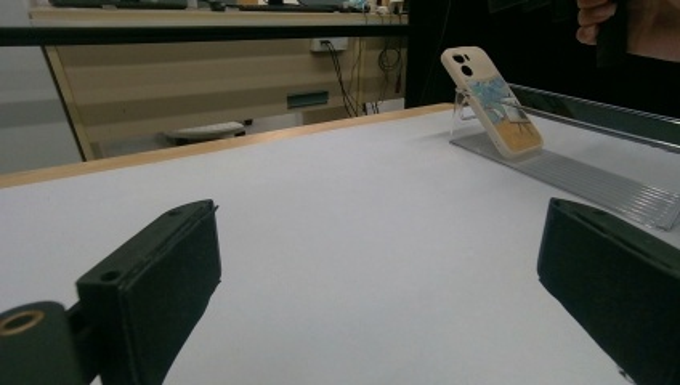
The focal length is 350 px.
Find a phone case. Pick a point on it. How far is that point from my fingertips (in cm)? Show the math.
Where the fingertips would meet: pixel (370, 215), depth ≈ 11.4 cm
Phone case: pixel (514, 132), depth ≈ 43.0 cm
Ahead = object depth - fingertip depth = 43.0 - 11.4 = 31.6 cm
Right of the fingertips ≈ 20.5 cm
Down from the fingertips ≈ -8.3 cm
Total distance = √(ahead² + right² + down²) = √(31.6² + 20.5² + (-8.3)²) = 38.6 cm
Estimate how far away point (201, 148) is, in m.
0.490
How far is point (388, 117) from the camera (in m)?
0.587
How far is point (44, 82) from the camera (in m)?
1.092
